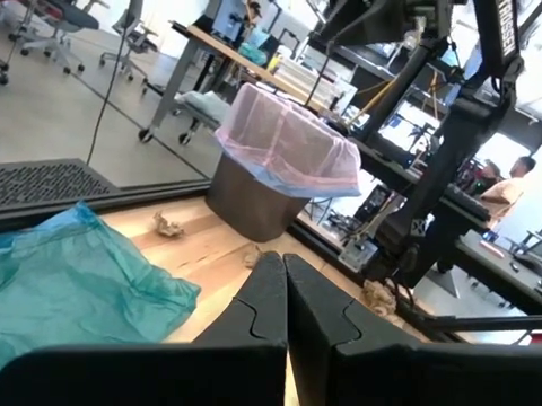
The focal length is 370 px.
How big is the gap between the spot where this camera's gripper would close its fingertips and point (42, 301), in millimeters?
301

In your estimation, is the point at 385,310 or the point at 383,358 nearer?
the point at 383,358

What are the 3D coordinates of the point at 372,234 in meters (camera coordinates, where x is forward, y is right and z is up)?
(0.833, 0.225, -0.070)

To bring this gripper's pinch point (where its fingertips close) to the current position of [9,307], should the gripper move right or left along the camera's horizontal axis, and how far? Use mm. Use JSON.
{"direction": "left", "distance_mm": 225}

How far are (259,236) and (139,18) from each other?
517.7cm

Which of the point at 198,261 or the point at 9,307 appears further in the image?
the point at 198,261

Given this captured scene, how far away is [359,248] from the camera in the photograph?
85.4 centimetres

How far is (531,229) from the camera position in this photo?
13.794ft

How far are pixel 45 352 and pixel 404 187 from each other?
1.300 meters

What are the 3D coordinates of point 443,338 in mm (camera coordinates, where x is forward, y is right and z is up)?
(805, 372, -295)

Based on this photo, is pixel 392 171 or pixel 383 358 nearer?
pixel 383 358

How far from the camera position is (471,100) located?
2.056ft

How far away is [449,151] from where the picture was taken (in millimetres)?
660

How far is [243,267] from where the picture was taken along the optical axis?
1.962 ft

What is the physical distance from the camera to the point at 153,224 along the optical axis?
0.563m

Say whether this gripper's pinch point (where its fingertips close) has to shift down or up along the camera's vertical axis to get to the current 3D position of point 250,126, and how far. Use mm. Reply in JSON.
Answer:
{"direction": "up", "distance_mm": 149}

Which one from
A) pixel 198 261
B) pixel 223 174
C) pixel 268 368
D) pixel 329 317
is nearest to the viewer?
pixel 268 368

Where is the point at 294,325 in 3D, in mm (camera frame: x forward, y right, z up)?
(83, 5, -28)

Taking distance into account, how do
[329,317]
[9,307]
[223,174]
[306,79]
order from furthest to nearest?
[306,79], [223,174], [9,307], [329,317]

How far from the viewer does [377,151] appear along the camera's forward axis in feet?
4.125

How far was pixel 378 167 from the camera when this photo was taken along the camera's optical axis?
4.093 ft

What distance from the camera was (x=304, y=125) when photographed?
0.589m

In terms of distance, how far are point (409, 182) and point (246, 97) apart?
78.1 cm

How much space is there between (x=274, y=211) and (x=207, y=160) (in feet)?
8.954

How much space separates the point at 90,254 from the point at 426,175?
584mm

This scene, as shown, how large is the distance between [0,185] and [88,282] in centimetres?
55.1

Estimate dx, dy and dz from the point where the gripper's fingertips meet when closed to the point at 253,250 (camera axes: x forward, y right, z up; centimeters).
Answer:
(55.8, -3.7, -6.8)
